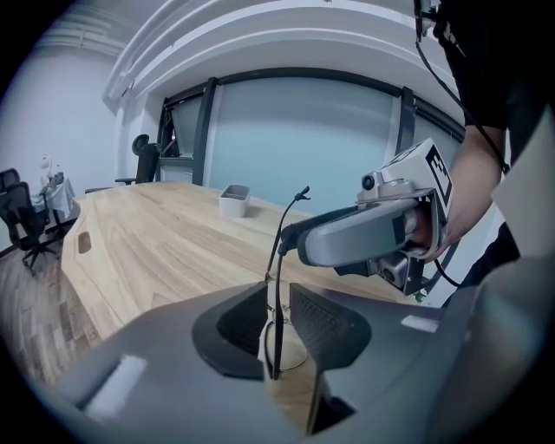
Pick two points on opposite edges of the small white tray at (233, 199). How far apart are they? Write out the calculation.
Physical size ≈ 9.9 cm
Edge pixels: (218, 202), (248, 202)
Size in pixels = 248 - 218 = 30 px
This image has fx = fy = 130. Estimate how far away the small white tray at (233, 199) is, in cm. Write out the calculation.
Depth = focal length * physical size / size in pixels = 130 * 9.9 / 30 = 42.9 cm
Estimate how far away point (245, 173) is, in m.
1.15
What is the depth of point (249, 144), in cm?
106.0
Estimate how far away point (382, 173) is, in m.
0.12
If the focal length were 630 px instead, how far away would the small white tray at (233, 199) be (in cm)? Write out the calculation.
Depth = focal length * physical size / size in pixels = 630 * 9.9 / 30 = 207.9 cm
